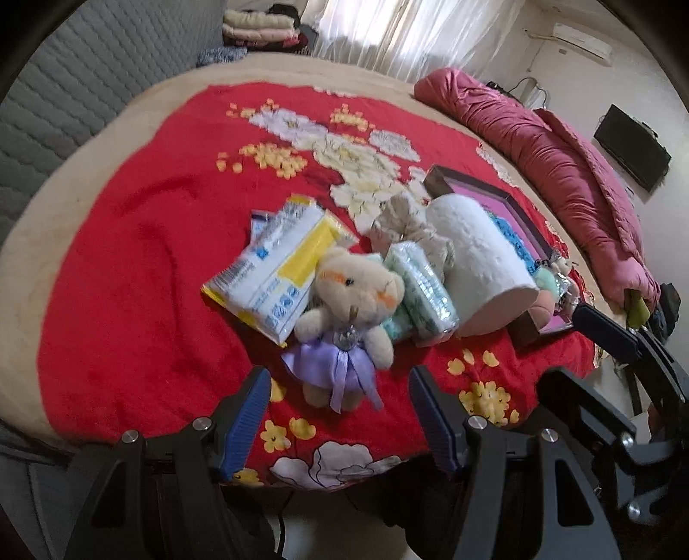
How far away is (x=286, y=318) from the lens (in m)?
0.161

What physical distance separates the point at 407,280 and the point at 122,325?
8.51 inches

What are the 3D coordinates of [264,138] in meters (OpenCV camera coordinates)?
(-0.120, -0.250, 0.339)

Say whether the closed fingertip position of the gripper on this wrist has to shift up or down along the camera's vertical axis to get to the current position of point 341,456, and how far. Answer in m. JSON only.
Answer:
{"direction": "down", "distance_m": 0.078}

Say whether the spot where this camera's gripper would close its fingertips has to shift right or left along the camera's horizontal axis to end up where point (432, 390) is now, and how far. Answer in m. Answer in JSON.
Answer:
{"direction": "right", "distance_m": 0.035}

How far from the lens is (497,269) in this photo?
190mm

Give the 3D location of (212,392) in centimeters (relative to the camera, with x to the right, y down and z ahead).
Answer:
(-8.5, 6.0, 15.2)

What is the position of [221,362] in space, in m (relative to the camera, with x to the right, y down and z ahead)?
(-0.080, 0.041, 0.161)

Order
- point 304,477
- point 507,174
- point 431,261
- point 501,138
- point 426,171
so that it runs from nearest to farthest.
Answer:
point 304,477 → point 431,261 → point 426,171 → point 507,174 → point 501,138

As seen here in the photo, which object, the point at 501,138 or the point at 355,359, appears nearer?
the point at 355,359

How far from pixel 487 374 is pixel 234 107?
0.604 metres

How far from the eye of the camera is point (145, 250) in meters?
0.180

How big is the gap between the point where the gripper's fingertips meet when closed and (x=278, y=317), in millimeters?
54

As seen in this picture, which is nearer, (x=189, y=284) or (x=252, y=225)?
(x=189, y=284)

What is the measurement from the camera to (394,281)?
17.2cm

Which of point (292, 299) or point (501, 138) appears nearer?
point (292, 299)

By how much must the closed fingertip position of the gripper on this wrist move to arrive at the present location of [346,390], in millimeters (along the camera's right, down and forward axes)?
(3, 19, 22)

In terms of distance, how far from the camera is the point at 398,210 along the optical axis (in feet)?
0.796

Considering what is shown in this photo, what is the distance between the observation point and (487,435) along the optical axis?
0.066m

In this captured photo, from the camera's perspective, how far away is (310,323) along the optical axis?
161 mm

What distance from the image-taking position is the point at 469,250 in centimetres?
20.8

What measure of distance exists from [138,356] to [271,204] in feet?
0.632

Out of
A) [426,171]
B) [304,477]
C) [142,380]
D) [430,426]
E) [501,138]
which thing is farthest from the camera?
[501,138]

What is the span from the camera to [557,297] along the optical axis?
0.260m

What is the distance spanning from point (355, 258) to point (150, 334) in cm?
15.7

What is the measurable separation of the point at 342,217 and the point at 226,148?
198 millimetres

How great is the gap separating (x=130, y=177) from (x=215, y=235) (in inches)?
6.76
